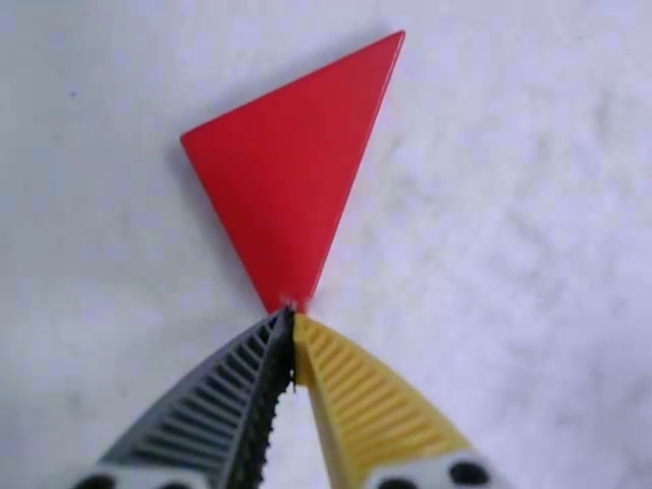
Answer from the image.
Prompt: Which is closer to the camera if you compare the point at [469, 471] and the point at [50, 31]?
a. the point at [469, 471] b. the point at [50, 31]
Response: a.

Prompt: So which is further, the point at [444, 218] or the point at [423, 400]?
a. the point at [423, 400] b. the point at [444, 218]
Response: b.

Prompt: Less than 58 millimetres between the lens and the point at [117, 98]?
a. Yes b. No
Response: b.

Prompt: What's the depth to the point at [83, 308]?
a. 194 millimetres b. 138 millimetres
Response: b.

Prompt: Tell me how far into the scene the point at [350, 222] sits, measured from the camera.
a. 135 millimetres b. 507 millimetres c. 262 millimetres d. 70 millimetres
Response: a.

